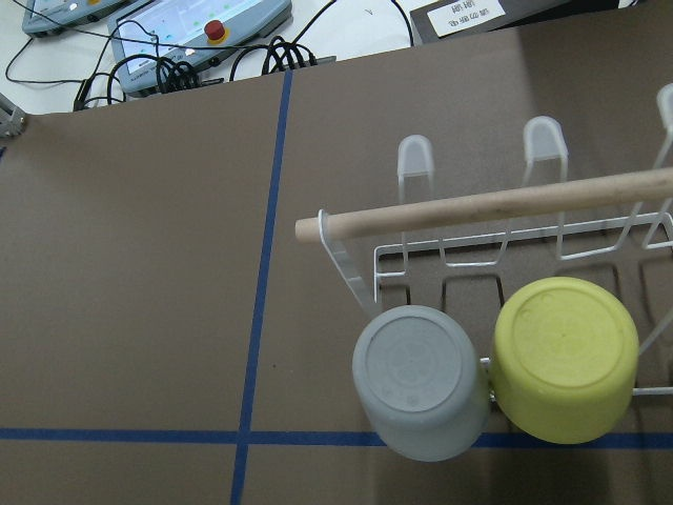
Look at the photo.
| the grey cup near 421,382 width estimate | 6 cm |
| the yellow cup near 565,361 observed depth | 20 cm |
| the grey cup near 421,382 camera range | 22 cm |
